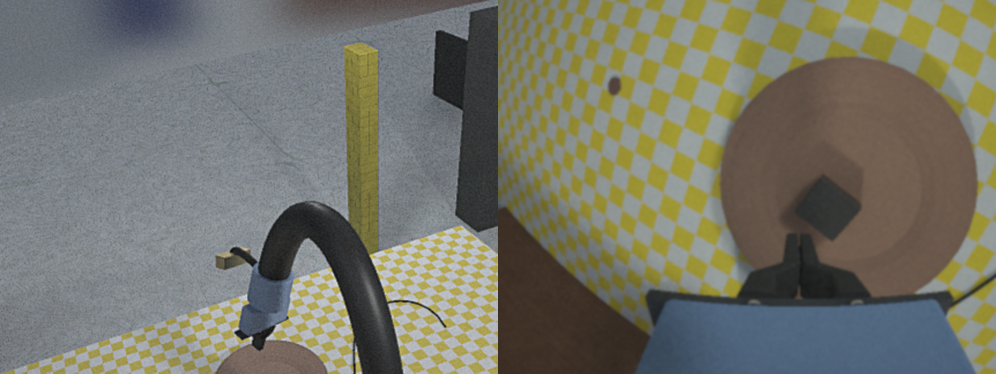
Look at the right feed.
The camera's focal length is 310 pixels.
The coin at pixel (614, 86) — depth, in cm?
That's 30.3 centimetres.
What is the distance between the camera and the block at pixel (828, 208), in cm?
23.3 centimetres from the camera.
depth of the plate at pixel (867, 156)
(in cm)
The depth is 23.0 centimetres.
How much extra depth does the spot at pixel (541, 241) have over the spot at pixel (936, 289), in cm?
The spot at pixel (541, 241) is 19.7 centimetres farther back.
